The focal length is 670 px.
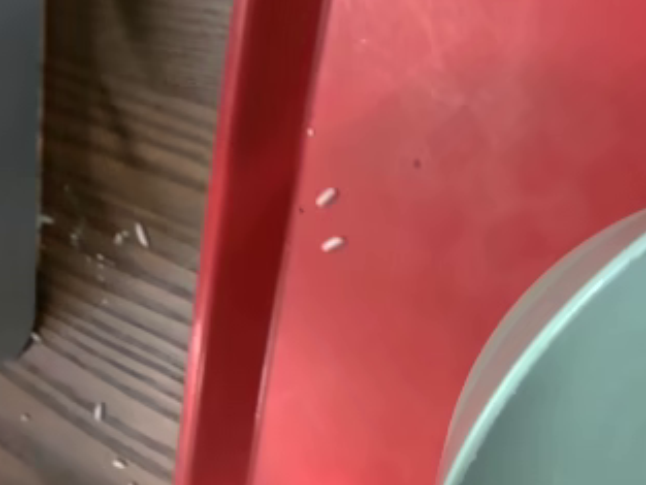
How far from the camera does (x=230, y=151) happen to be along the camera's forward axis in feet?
0.530

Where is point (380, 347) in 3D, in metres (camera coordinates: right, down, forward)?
(0.015, 0.026, 0.167)

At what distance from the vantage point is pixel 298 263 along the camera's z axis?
17.7cm

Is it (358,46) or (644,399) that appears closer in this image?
(644,399)

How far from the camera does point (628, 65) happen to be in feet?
0.423

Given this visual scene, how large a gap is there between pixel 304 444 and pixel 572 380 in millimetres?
89

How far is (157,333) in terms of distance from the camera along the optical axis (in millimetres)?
207

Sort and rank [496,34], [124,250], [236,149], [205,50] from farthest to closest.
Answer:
[124,250] → [205,50] → [236,149] → [496,34]

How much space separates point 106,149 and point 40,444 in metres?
0.109

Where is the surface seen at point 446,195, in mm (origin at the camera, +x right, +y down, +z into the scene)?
(29, -11, 153)

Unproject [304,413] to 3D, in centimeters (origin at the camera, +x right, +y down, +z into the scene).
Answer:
(-0.5, 4.6, 18.2)

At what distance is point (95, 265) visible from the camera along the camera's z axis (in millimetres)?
217

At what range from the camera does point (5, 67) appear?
20.6 cm

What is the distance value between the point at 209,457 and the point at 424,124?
0.106 meters

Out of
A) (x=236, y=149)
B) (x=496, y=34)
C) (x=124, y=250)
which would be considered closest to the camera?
(x=496, y=34)

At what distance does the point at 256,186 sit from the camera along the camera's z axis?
168 mm

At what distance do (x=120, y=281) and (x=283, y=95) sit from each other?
84mm

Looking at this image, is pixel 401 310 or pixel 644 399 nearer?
pixel 644 399

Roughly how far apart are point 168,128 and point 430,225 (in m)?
0.081

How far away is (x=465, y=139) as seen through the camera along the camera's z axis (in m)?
0.149

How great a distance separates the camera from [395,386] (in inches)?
6.55

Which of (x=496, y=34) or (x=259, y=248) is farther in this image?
(x=259, y=248)

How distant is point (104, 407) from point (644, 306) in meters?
0.174
